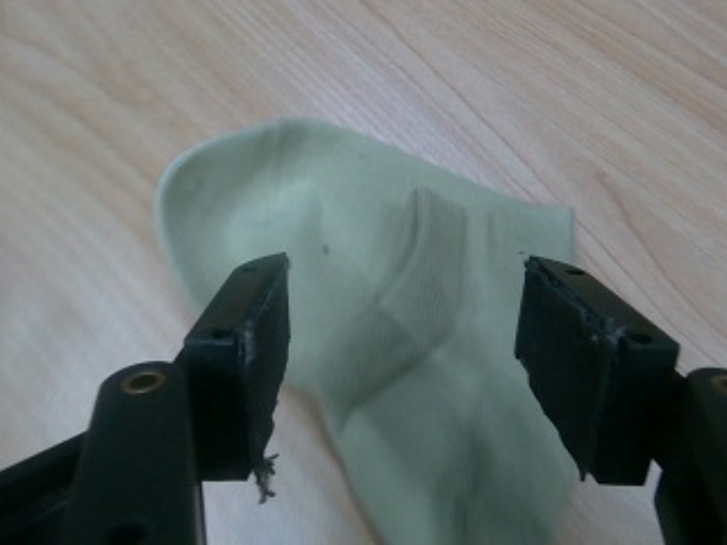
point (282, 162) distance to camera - 14.8 cm
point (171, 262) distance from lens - 15.0 cm
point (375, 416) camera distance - 13.1 cm
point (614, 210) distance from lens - 15.2 cm
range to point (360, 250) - 13.7 cm
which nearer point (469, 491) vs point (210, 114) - Point (469, 491)
